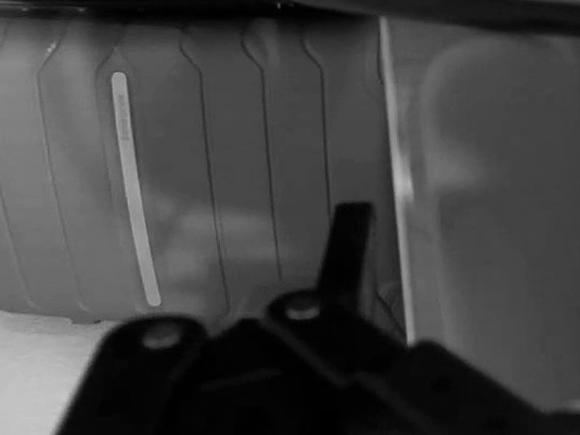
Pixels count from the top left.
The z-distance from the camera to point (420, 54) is 16.4cm.
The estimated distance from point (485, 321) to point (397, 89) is 5.3cm.
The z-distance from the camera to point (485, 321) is 16.7cm.
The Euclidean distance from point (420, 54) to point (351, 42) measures 63.6cm.
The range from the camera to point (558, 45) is 14.8cm.
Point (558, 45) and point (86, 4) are 76.8cm apart.
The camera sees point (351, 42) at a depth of 78.4cm.
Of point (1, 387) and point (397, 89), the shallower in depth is point (397, 89).
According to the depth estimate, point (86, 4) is 84.8cm from the camera.
